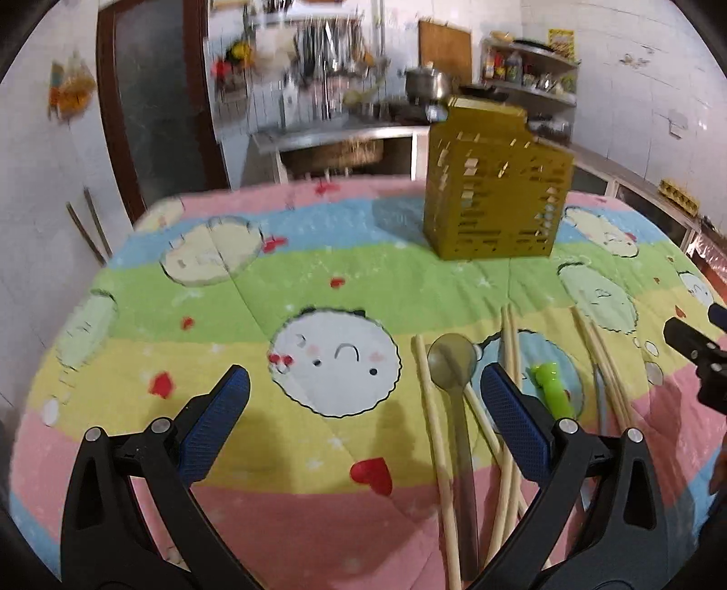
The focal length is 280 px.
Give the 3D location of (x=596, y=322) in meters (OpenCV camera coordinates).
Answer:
(0.225, 0.032, 0.201)

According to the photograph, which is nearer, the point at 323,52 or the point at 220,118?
the point at 323,52

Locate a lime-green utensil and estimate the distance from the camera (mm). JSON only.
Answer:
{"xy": [551, 386], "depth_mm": 155}

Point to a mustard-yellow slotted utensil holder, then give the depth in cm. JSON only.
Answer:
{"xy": [495, 181], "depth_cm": 22.9}

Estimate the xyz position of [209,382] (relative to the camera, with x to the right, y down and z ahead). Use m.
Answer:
(-0.111, 0.068, 0.173)

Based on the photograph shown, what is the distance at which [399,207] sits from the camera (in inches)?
14.28

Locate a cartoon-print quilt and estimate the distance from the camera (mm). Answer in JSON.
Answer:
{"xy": [317, 282], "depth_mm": 257}

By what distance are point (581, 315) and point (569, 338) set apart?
0.040m

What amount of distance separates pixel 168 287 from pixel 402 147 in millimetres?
1090

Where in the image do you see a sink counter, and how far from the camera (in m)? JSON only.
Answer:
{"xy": [336, 135], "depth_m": 0.896}

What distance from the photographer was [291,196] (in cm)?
40.5

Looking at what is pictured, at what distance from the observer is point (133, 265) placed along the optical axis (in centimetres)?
27.9

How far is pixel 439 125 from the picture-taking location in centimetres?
25.9

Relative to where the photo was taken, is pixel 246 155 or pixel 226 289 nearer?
pixel 226 289

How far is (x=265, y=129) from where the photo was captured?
121.3 cm

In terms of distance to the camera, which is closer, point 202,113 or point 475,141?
point 475,141

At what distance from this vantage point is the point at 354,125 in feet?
3.452

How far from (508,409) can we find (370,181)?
413 millimetres

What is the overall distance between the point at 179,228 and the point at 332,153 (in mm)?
803

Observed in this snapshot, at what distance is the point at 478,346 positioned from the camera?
197 millimetres

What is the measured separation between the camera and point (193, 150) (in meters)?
1.146

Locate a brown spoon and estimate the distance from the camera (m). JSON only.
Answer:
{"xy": [454, 368], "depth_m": 0.185}
